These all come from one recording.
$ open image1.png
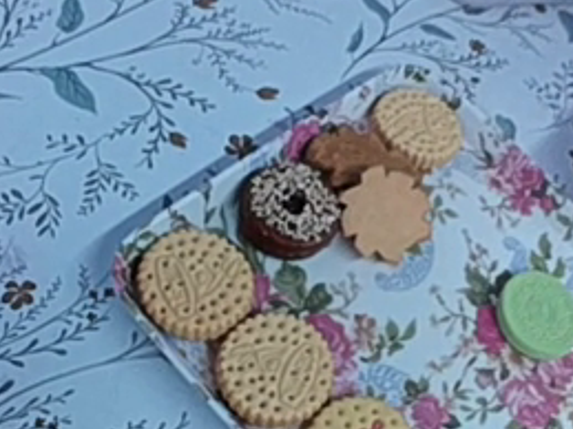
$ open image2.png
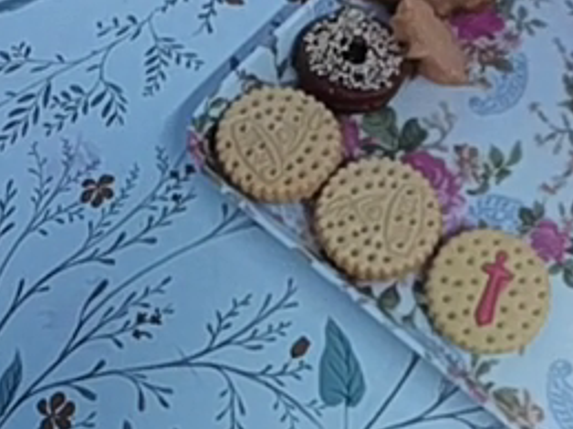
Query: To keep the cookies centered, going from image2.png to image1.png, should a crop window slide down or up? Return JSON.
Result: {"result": "down"}
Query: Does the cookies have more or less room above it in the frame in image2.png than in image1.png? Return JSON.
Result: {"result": "less"}
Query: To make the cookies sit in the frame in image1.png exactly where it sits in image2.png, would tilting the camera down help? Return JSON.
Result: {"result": "yes"}
